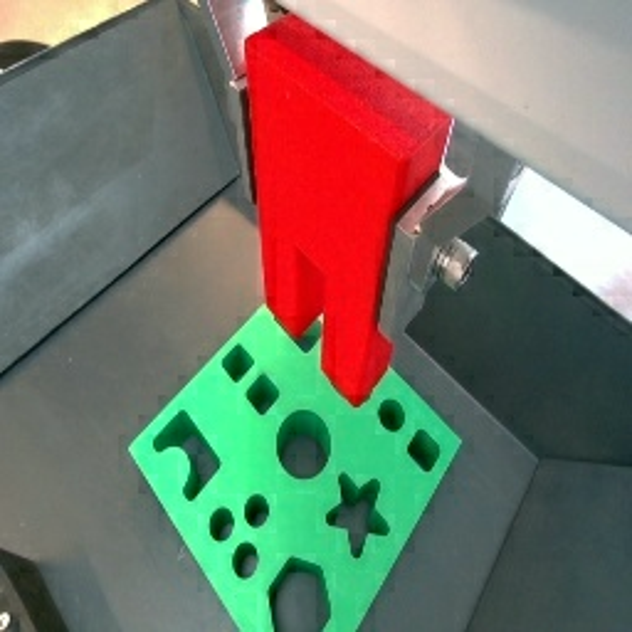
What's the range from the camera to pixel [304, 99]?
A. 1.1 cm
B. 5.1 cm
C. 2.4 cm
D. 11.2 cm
D. 11.2 cm
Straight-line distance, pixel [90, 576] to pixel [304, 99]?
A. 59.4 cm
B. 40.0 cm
B. 40.0 cm
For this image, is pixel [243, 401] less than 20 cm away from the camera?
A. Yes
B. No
B. No
